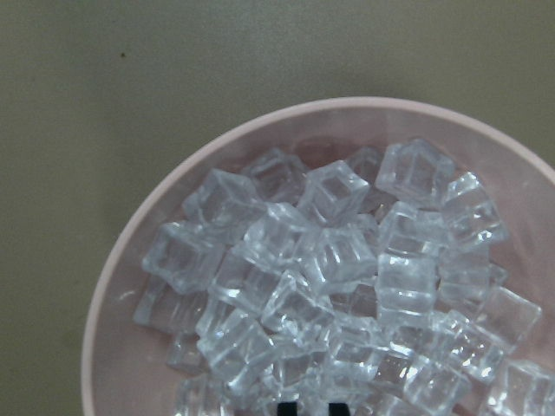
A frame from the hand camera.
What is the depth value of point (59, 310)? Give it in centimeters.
about 24.0 centimeters
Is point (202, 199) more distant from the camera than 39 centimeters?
nope
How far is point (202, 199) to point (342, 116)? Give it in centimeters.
about 6.8 centimeters
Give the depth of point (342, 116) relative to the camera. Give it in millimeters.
about 170 millimeters
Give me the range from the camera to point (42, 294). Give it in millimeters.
about 240 millimeters
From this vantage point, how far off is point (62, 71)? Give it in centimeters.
about 23.5 centimeters
